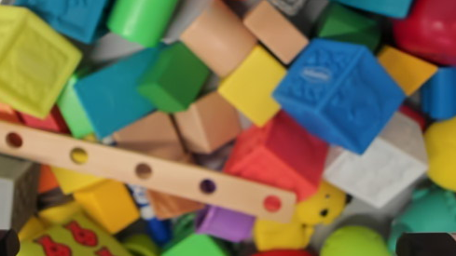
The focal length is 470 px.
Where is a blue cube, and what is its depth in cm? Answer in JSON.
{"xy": [337, 90], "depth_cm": 29.6}
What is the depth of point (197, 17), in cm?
33.3
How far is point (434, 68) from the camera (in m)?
0.34
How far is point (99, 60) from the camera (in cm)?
38.1
